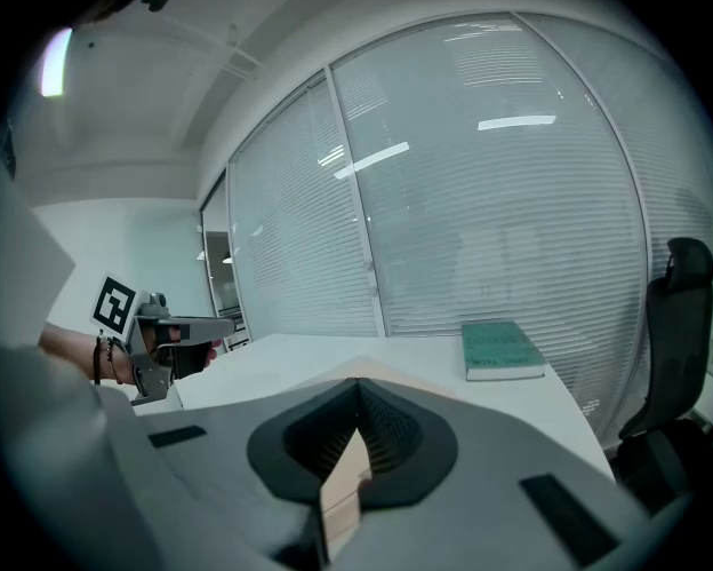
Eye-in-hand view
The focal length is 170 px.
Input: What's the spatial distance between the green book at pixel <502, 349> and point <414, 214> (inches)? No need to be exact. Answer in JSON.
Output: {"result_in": 19}
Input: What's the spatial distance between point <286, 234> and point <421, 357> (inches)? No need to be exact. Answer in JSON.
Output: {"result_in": 34}
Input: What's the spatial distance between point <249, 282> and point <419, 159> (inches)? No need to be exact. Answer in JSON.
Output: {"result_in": 48}
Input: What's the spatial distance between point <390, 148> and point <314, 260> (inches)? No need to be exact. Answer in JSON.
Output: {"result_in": 23}
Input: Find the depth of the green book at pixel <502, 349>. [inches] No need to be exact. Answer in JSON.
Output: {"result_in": 12}
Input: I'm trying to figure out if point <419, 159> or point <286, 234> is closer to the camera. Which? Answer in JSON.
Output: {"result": "point <419, 159>"}
